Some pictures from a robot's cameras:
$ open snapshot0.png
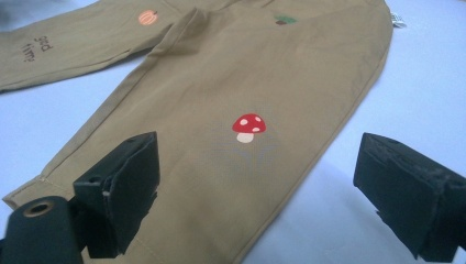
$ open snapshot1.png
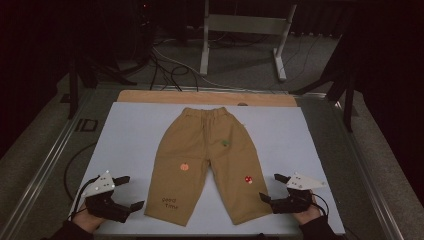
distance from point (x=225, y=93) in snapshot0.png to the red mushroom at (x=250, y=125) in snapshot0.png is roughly 0.042 m
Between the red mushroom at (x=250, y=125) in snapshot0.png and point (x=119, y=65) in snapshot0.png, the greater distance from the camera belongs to point (x=119, y=65) in snapshot0.png.
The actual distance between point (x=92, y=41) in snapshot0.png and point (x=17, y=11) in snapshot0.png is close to 0.176 m.
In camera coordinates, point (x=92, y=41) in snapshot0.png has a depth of 0.270 m.
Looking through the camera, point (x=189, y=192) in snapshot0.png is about 0.145 m away.
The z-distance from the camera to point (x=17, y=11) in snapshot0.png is 0.338 m.
